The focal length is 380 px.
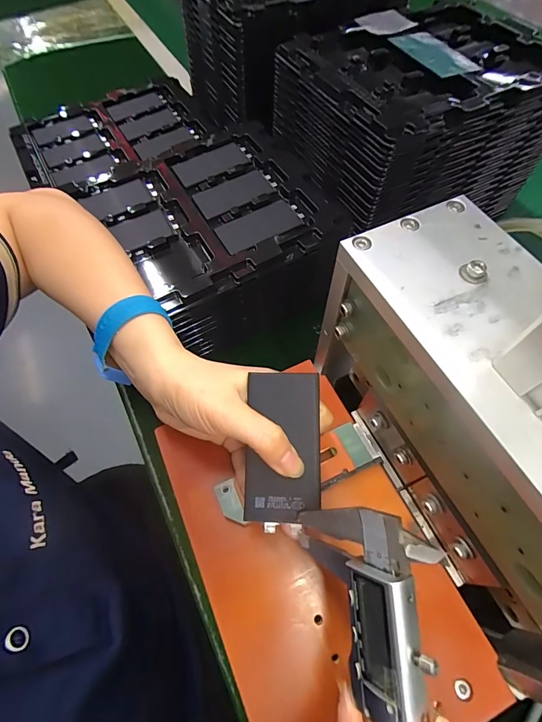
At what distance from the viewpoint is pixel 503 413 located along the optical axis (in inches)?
6.21

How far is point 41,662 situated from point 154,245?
1.079 ft

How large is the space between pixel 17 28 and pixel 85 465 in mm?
1090

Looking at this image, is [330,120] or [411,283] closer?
[411,283]

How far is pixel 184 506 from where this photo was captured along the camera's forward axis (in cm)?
26.8

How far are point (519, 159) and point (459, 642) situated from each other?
50.0cm

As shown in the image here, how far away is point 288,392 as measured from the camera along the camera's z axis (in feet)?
0.772

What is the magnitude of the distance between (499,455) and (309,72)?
424 millimetres

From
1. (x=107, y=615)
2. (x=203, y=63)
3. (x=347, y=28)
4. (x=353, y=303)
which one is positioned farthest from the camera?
(x=203, y=63)

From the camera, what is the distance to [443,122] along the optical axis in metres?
0.343

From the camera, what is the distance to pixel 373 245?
0.635ft

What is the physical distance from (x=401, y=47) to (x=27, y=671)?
24.23 inches

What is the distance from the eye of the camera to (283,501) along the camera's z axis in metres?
0.224

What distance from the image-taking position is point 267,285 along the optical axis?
14.72 inches

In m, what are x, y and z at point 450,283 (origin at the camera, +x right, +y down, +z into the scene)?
(0.085, -0.038, 0.184)

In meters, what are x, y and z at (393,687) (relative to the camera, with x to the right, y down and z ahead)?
(0.048, 0.129, 0.160)

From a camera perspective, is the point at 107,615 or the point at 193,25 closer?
the point at 107,615

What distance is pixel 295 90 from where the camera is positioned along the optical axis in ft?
1.385

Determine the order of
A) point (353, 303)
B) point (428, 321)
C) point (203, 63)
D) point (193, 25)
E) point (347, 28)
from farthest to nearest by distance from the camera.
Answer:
1. point (203, 63)
2. point (193, 25)
3. point (347, 28)
4. point (353, 303)
5. point (428, 321)

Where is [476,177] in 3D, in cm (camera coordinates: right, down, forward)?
(23.6, -21.3, 43.6)

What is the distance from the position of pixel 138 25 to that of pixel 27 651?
4.250ft

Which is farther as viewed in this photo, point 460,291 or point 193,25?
point 193,25

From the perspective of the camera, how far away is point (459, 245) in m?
0.194
